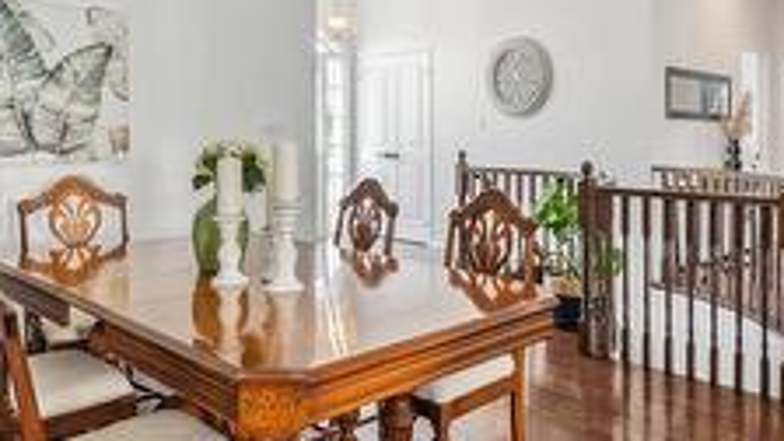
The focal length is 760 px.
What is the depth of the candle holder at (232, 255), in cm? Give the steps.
Opposite edges: (239, 214), (234, 288)
Real size ~ 22.5 cm
Size in the image = sqrt((239 - 234)**2 + (288 - 214)**2) = 74 px
Distance = focal length * real size / size in the image = 760 * 22.5 / 74 = 231.1 cm
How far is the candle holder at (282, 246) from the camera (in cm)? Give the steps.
Opposite edges: (291, 201), (282, 293)
Real size ~ 27.2 cm
Size in the image = sqrt((291 - 282)**2 + (293 - 201)**2) = 92 px
Distance = focal length * real size / size in the image = 760 * 27.2 / 92 = 224.7 cm
